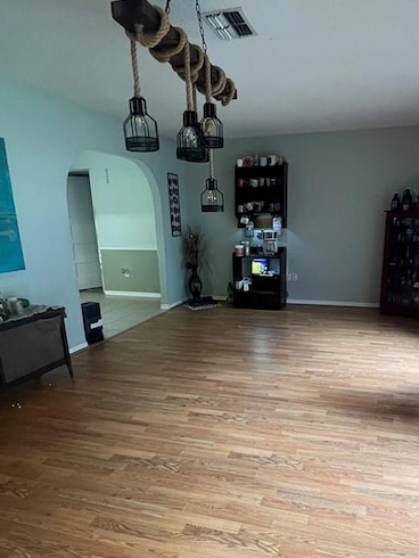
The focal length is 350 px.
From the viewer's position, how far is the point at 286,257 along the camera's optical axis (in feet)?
18.5

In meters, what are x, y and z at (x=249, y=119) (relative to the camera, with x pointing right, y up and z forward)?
(0.56, 1.93, 4.66)

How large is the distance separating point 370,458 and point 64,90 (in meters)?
4.04

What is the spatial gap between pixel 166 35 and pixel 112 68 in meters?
1.47

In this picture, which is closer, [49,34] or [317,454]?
[317,454]

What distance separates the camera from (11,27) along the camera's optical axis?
2.63 metres

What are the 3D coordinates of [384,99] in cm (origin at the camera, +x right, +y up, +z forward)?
(185, 183, 374)

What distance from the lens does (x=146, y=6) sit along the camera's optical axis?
5.62 feet

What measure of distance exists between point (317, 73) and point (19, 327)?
3.17 m

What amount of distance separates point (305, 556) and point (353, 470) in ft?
2.07

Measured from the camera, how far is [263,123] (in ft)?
16.0

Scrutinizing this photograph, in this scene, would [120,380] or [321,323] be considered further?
[321,323]

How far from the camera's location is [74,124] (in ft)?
13.4

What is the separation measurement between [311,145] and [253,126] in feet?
3.06

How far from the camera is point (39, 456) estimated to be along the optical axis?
2.24 meters

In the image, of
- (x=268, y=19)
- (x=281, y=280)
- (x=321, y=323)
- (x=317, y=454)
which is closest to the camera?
(x=317, y=454)

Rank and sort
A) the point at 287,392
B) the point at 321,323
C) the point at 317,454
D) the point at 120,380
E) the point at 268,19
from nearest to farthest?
the point at 317,454
the point at 268,19
the point at 287,392
the point at 120,380
the point at 321,323

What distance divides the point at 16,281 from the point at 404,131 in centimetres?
503

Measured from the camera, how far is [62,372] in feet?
11.8

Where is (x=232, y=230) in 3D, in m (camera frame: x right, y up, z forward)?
(0.44, 0.73, 5.97)

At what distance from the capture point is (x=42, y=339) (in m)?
3.16

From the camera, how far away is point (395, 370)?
301cm

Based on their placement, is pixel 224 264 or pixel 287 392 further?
pixel 224 264
